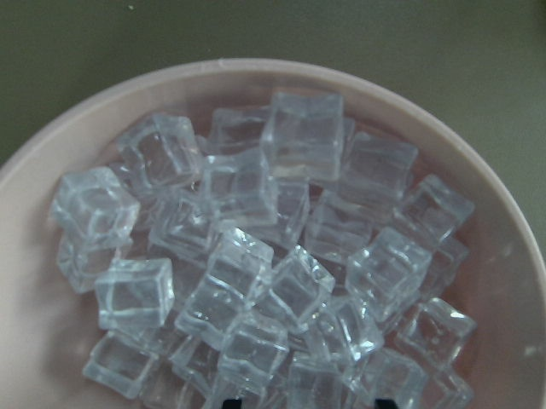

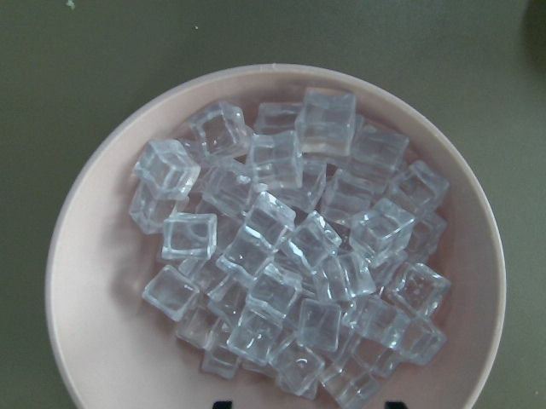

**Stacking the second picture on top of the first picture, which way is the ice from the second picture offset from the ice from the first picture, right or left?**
left

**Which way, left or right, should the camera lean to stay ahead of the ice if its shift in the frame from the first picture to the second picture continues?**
left

